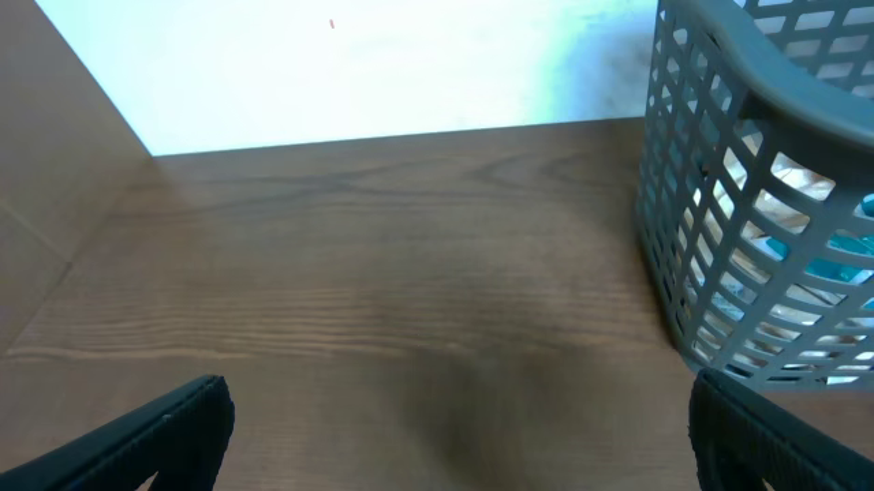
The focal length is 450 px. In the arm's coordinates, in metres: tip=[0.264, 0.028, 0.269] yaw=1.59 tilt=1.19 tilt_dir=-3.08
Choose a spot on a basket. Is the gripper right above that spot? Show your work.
Basket: at (754, 206)
Spot straight below the gripper: below the image
Offset right in the image ≈ 0.152 m
Offset up in the image ≈ 0.126 m
Image right, in the arm's axes = (cos(yaw), sin(yaw)) = (cos(1.59), sin(1.59)) = (-0.019, 1.000)
Image up, in the arm's axes = (-sin(yaw), cos(yaw)) = (-1.000, -0.019)
Move = offset right × image right + offset up × image up = 0.152 × (-0.019, 1.000) + 0.126 × (-1.000, -0.019) = (-0.129, 0.150) m
New position = tip + move = (0.264, 0.028) + (-0.129, 0.150) = (0.135, 0.178) m
Distance to move = √((-0.129)² + 0.150²) = 0.198 m
Lined up (within 0.02 m)? 0.198 ≥ 0.02, so no
